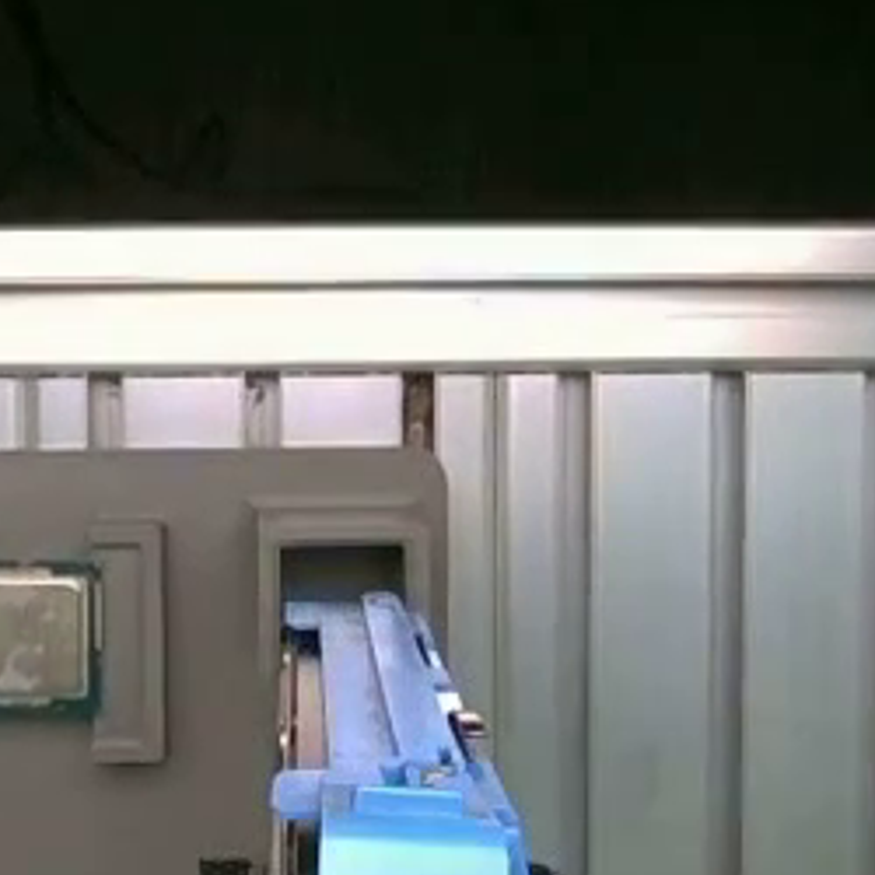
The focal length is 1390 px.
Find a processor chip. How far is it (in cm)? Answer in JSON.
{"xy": [22, 617], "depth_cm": 33.3}
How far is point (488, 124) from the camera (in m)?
1.196
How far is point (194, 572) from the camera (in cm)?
34.5
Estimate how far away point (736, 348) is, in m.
0.356
